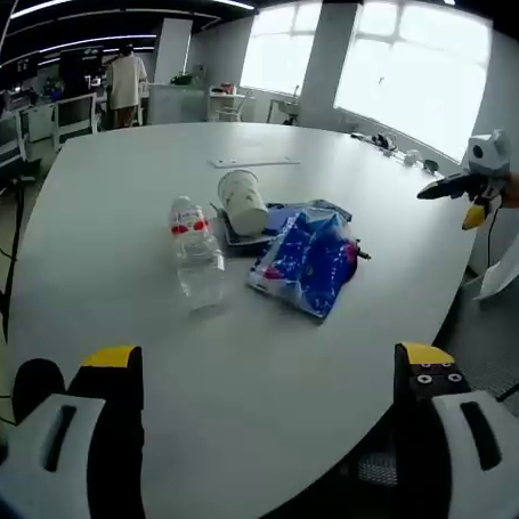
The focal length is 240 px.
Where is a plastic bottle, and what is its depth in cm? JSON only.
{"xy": [199, 257], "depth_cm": 24.8}
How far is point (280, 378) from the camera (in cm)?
19.9
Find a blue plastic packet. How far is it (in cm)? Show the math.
Location: (308, 262)
Edge pixels: (275, 237), (346, 282)
Span in the image = sqrt((346 - 275)^2 + (282 - 237)^2) = 84 px
True span: about 11.2 cm
Depth = focal length * true span / span in the image = 240 * 11.2 / 84 = 32.0 cm
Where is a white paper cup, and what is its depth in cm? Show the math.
Location: (246, 211)
Edge pixels: (225, 209), (260, 197)
Span in the image = sqrt((260 - 225)^2 + (209 - 197)^2) = 37 px
True span: about 5.0 cm
Depth = focal length * true span / span in the image = 240 * 5.0 / 37 = 32.4 cm
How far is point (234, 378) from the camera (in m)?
0.19
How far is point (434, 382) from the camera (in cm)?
6.5
